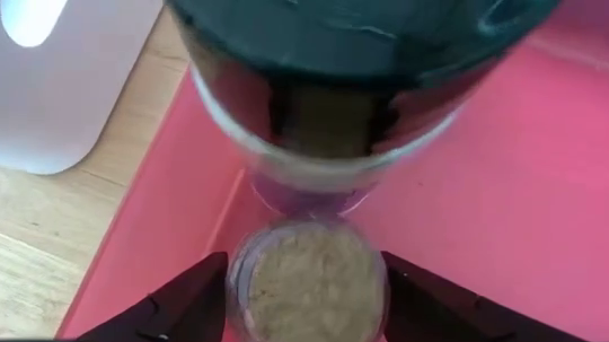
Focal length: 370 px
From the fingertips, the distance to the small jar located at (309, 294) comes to 26 mm.
